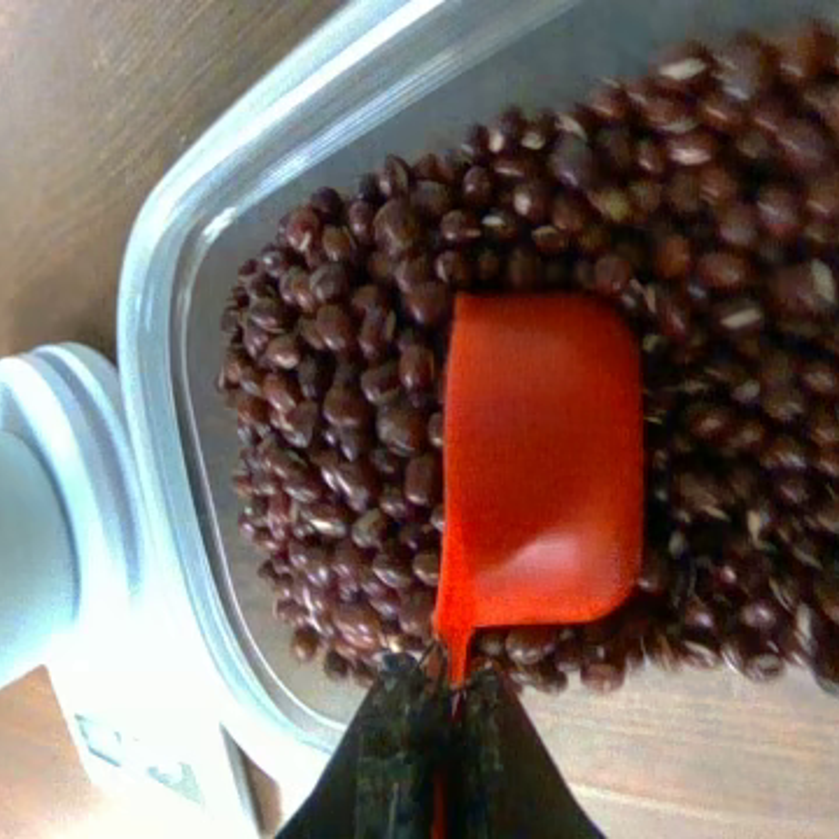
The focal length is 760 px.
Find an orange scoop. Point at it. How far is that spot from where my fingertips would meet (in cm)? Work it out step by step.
Where the fingertips would meet: at (453, 696), depth ≈ 9.5 cm
Orange scoop: at (541, 546), depth ≈ 9.6 cm
Forward = object depth - fingertip depth = 9.6 - 9.5 = 0.1 cm
Right of the fingertips ≈ 1.1 cm
Down from the fingertips ≈ -1.9 cm
Straight-line distance = sqrt(forward^2 + right^2 + down^2) = sqrt(0.1^2 + 1.1^2 + (-1.9)^2) = 2.2 cm
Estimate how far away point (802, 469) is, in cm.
9.9
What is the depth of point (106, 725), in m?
0.359
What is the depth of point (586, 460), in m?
0.098
